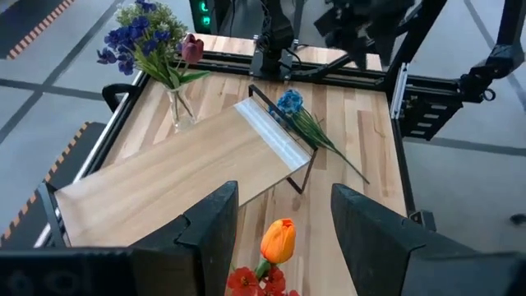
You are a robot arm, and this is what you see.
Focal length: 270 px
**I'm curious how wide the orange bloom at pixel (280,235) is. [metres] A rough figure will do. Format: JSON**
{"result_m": 0.03}

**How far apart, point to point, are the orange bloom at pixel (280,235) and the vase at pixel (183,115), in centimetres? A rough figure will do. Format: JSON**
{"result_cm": 55}

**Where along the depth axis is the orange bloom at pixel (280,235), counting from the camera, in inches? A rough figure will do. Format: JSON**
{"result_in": 10}

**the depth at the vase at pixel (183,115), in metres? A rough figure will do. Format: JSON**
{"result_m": 0.72}

